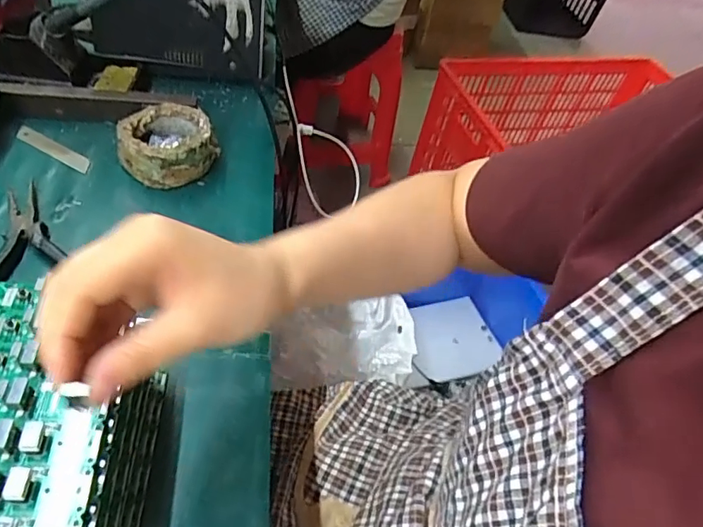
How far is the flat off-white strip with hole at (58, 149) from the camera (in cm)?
51.3
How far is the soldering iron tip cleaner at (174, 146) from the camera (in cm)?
50.2
